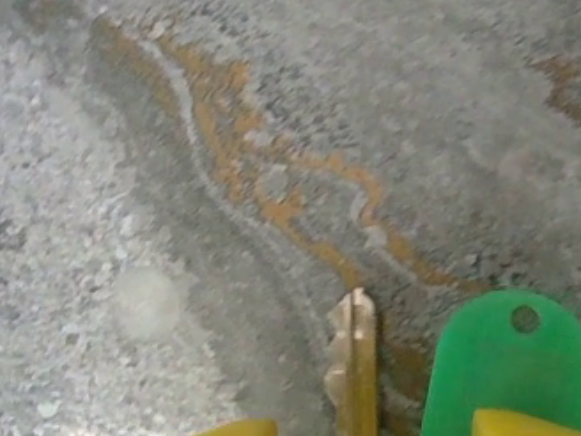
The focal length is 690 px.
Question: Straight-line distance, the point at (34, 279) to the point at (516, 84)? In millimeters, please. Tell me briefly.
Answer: Somewhere around 82 millimetres.

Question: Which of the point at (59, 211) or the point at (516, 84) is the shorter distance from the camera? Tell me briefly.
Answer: Should be the point at (516, 84).

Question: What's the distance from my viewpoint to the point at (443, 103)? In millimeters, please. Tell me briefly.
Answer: Estimated at 93 millimetres.

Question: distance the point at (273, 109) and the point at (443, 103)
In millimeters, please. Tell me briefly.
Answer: 25 millimetres

